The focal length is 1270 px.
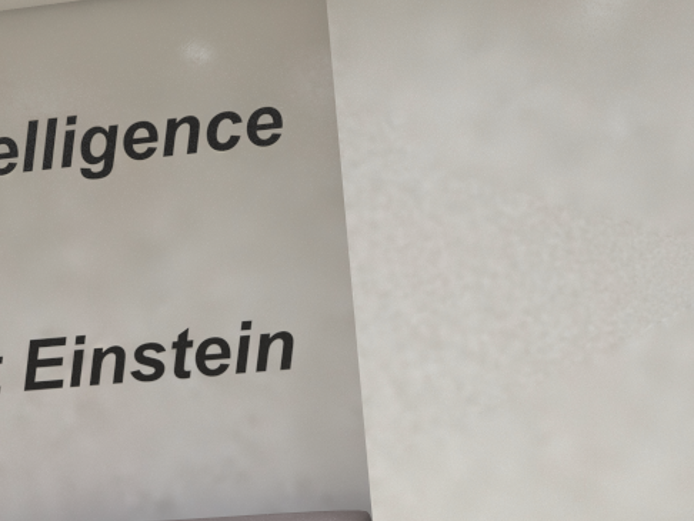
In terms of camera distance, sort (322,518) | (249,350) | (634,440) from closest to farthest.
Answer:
(634,440) → (322,518) → (249,350)

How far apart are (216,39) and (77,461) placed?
99.9 inches

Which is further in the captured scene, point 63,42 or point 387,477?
point 63,42

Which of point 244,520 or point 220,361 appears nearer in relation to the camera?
point 244,520

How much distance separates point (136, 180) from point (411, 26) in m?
1.95

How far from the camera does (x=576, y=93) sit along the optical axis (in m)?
6.08

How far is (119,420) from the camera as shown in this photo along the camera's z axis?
7.17 m

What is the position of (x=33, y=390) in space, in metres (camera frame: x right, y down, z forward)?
(-1.81, 0.75, 7.24)

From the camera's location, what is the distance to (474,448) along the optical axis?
20.0 ft

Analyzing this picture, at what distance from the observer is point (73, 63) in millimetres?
7258

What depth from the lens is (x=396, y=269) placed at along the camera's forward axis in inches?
242

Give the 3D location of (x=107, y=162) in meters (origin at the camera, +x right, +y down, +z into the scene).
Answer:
(-1.37, -0.56, 7.22)

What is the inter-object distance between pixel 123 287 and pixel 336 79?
188cm

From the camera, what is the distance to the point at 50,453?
23.7ft

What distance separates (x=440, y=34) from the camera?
20.2 feet

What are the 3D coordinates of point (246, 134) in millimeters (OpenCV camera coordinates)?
(-567, -705, 7127)

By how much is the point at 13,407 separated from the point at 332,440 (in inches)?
73.5

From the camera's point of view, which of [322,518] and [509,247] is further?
[322,518]

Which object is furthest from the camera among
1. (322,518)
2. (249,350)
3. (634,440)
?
(249,350)

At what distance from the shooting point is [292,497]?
23.1 feet

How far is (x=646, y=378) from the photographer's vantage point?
6.00 metres

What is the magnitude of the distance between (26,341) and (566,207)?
3.21 m

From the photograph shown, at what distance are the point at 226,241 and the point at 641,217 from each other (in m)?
2.34
